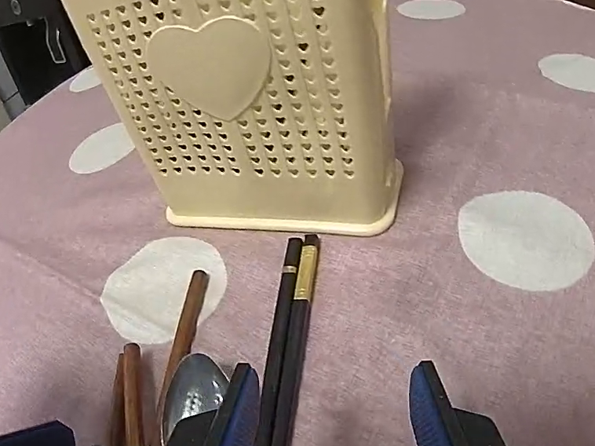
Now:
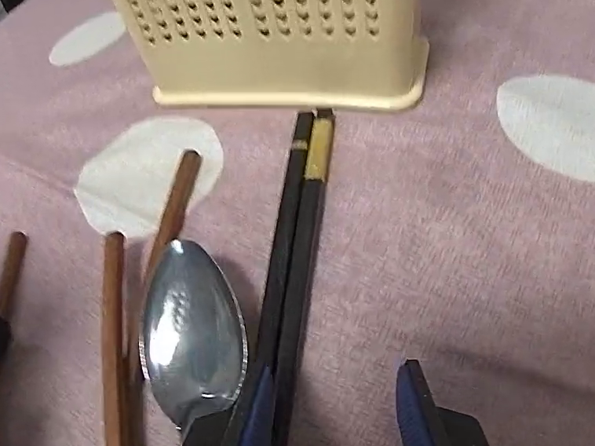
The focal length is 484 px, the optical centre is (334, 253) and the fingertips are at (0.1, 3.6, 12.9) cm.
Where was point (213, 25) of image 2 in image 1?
[215, 163]
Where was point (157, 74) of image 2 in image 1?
[169, 198]
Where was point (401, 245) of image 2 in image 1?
[370, 355]
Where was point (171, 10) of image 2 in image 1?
[180, 148]
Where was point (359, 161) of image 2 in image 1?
[339, 283]
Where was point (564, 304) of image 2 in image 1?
[504, 399]
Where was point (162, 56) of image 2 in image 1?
[173, 183]
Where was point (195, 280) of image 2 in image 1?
[206, 386]
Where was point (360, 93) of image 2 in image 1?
[340, 220]
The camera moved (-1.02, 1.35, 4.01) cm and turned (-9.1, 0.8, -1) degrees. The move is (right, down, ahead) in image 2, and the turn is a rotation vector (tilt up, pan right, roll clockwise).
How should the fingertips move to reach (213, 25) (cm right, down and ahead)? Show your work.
Match in image 1: (215, 163)
Lens distortion: too large to triangulate
Depth ≈ 18.1 cm
Right of the camera ≈ -5.0 cm
Down from the camera ≈ -9.5 cm
From the fingertips = (right, down, depth) - fingertips = (-5.0, -9.5, 18.1) - (0.1, 3.6, 12.9) = (-5.1, -13.1, 5.2) cm
If I closed now, would that point be between the fingertips? no
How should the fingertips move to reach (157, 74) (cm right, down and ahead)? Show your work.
Match in image 1: (169, 198)
Lens distortion: too large to triangulate
Depth ≈ 21.2 cm
Right of the camera ≈ -8.6 cm
Down from the camera ≈ -8.7 cm
From the fingertips = (right, down, depth) - fingertips = (-8.6, -8.7, 21.2) - (0.1, 3.6, 12.9) = (-8.7, -12.3, 8.3) cm
If I closed now, would that point be between the fingertips? no
